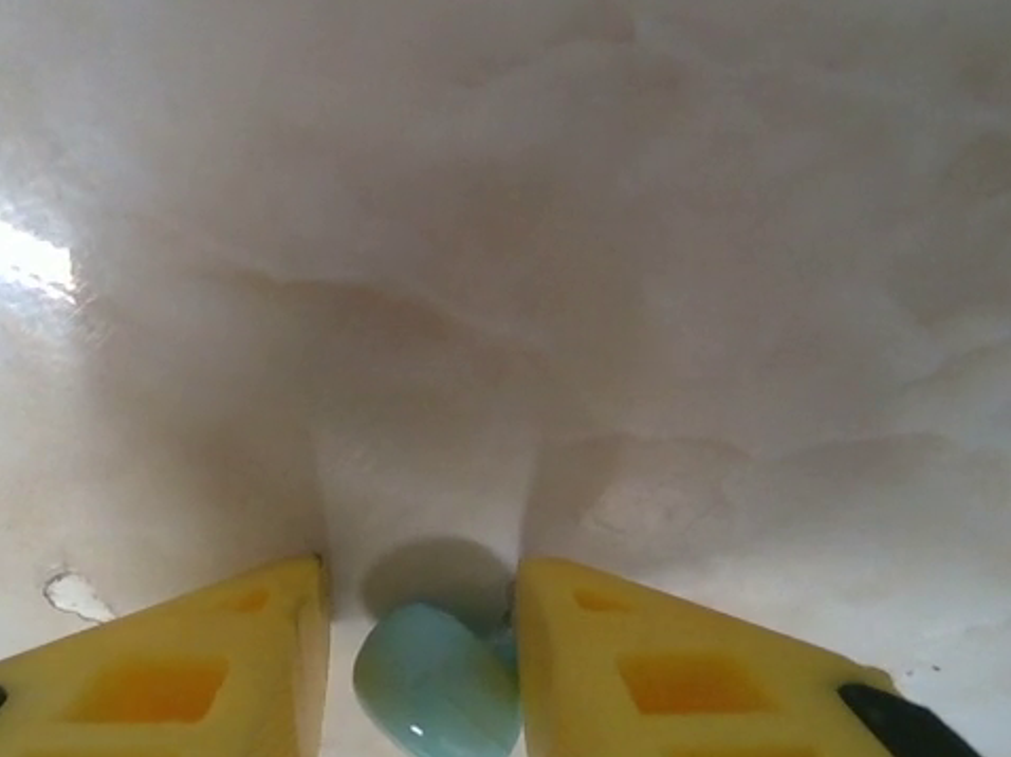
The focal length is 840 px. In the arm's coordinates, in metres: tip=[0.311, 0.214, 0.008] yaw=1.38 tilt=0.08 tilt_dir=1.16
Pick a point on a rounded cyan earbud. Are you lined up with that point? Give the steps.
Rounded cyan earbud: pixel (436, 698)
Where the gripper would land: (424, 598)
Gap right in the image ≈ 0.002 m
Gap up in the image ≈ -0.008 m
Image right, in the arm's axes = (cos(yaw), sin(yaw)) = (cos(1.38), sin(1.38)) = (0.190, 0.982)
Image up, in the arm's axes = (-sin(yaw), cos(yaw)) = (-0.982, 0.190)
Move = gap right · image right + gap up · image up = 0.002 · (0.190, 0.982) + (-0.008) · (-0.982, 0.190) = (0.008, 0.000) m
Goal = tip + move = (0.311, 0.214) + (0.008, 0.000) = (0.319, 0.214) m
Distance to move = √(0.008² + 0.000²) = 0.008 m
Lined up (within 0.02 m)? 0.008 < 0.02, so yes
